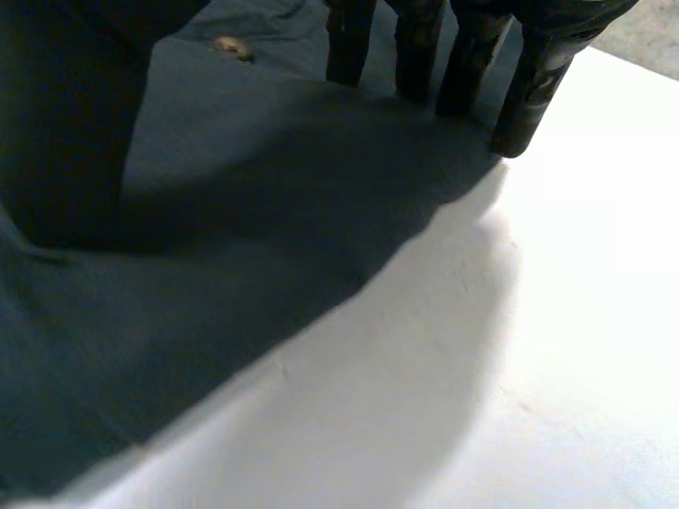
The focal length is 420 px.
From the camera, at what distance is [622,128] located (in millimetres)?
319

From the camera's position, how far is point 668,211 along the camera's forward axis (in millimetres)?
237

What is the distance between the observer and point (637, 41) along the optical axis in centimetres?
53.1

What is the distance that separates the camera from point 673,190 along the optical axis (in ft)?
0.837

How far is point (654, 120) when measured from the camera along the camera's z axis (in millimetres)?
356
